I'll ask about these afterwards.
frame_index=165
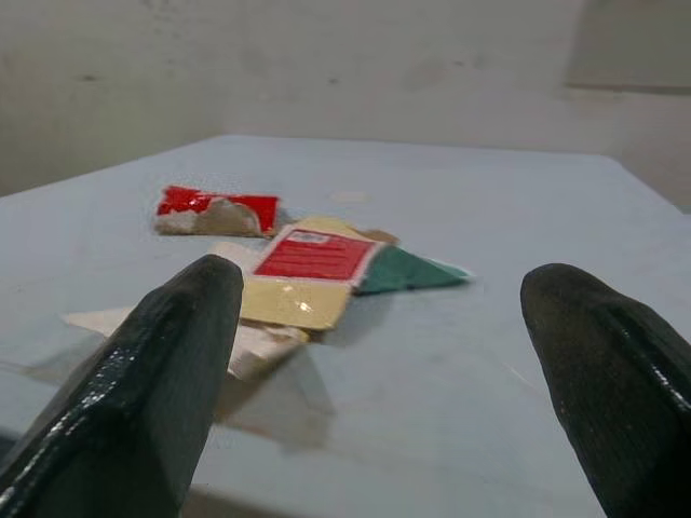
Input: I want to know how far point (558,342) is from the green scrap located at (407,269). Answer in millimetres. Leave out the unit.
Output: 231
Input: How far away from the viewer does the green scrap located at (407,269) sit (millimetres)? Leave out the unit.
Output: 317
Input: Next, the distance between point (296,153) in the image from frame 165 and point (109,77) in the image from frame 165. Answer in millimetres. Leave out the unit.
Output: 501
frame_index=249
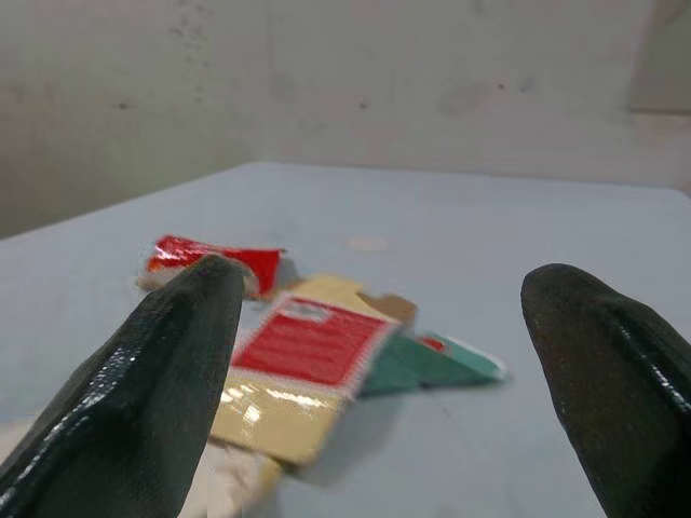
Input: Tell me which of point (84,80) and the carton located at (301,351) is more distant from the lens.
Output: point (84,80)
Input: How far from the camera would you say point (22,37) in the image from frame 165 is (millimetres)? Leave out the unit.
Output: 978
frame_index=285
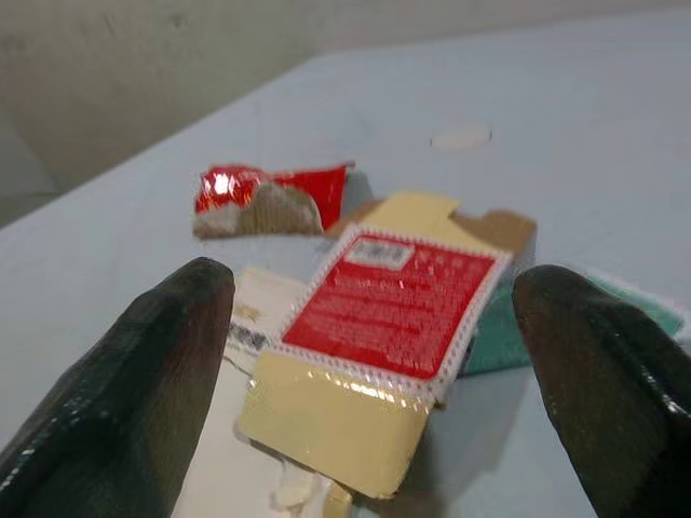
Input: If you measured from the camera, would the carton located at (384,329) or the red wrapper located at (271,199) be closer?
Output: carton
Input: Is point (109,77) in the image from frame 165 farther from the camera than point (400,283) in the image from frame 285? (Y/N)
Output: Y.
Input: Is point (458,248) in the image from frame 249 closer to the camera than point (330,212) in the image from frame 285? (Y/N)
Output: N.
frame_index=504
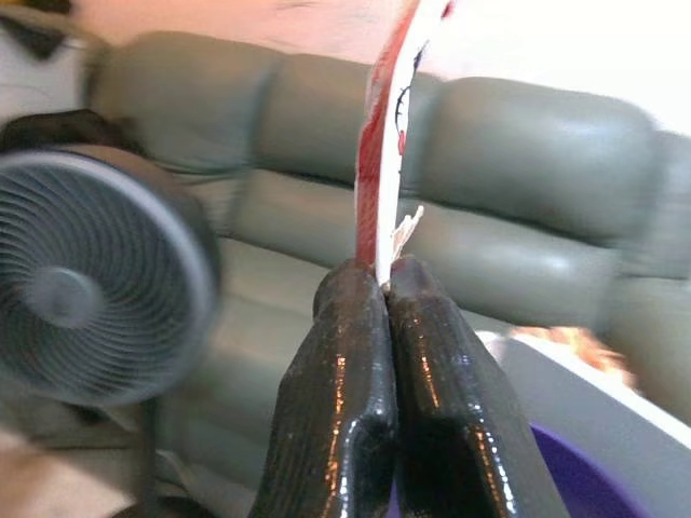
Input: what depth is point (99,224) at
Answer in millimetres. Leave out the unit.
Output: 390
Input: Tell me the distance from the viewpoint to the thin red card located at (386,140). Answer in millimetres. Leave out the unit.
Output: 81
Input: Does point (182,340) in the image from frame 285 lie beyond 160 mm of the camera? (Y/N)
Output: N.
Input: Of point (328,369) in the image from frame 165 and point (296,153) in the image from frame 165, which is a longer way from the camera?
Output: point (296,153) in the image from frame 165
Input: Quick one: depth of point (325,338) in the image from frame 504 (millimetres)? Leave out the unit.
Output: 65
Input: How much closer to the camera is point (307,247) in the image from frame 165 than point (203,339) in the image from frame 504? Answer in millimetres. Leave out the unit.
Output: 120
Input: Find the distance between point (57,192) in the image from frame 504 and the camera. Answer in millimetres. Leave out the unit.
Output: 382
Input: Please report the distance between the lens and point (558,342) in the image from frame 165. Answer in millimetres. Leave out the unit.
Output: 86
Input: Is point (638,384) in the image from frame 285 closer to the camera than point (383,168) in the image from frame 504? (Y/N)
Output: Y.
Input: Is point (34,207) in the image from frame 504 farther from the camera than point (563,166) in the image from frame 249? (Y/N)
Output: N.
